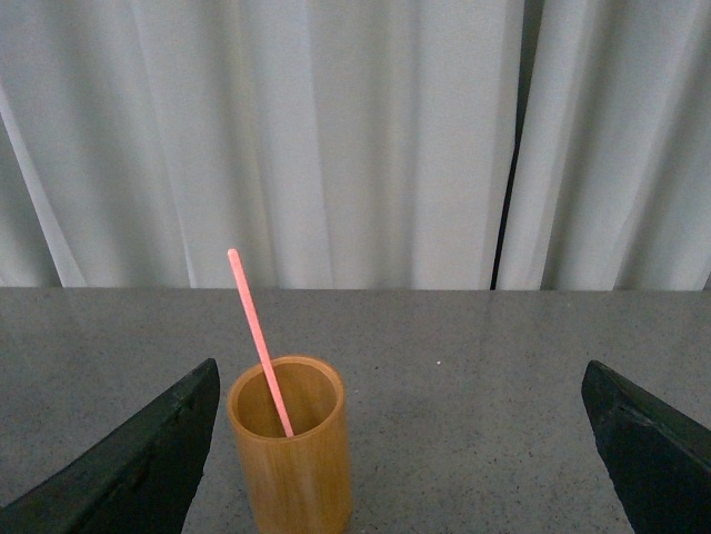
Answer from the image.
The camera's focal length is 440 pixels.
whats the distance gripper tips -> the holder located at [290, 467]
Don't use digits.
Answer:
twenty centimetres
